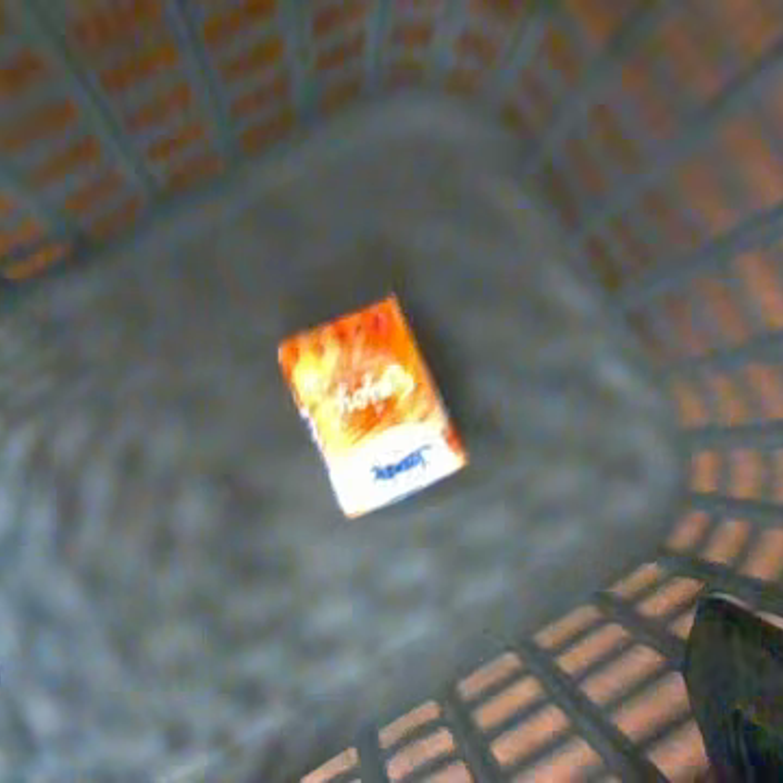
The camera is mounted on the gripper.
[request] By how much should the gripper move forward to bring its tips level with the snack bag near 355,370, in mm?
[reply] Approximately 182 mm.
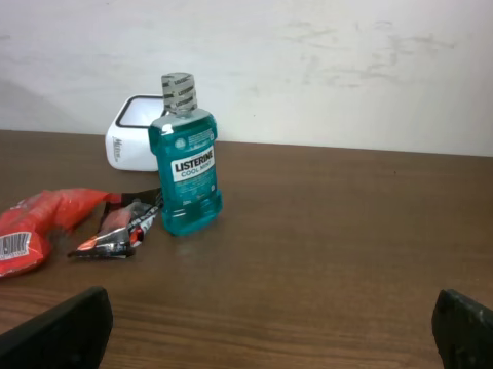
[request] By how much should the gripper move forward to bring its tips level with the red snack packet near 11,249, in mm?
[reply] Approximately 168 mm.
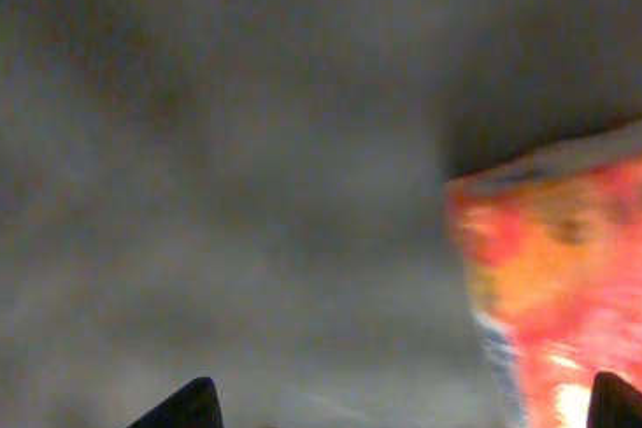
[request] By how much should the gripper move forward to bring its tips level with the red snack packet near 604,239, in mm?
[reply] Approximately 20 mm.
